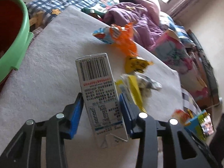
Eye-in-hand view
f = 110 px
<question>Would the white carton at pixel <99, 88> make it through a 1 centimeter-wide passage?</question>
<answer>no</answer>
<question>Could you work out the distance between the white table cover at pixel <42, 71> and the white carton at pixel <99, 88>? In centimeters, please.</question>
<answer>approx. 11.2 centimeters</answer>
